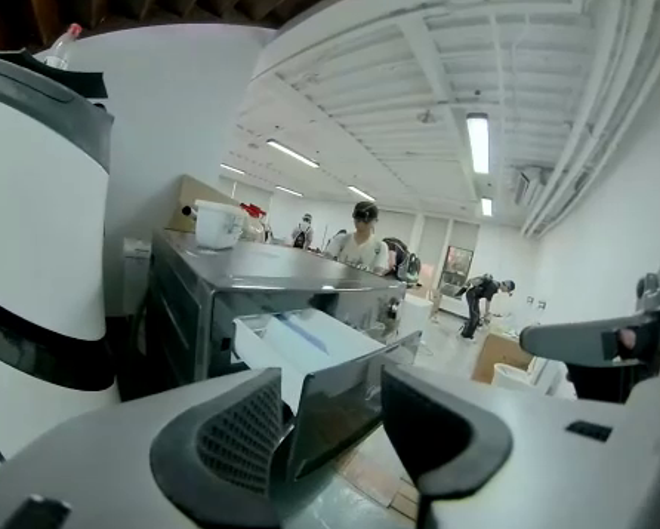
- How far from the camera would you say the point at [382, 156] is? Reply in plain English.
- The depth of the point at [382, 156] is 356.4 centimetres.
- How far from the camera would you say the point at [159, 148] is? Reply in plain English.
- The depth of the point at [159, 148] is 107.3 centimetres.
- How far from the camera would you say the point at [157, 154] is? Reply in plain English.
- The depth of the point at [157, 154] is 107.8 centimetres.
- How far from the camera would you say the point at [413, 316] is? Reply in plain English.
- The depth of the point at [413, 316] is 320.3 centimetres.
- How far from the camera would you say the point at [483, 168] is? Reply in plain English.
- The depth of the point at [483, 168] is 230.8 centimetres.
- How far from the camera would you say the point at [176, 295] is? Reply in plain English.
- The depth of the point at [176, 295] is 30.7 centimetres.
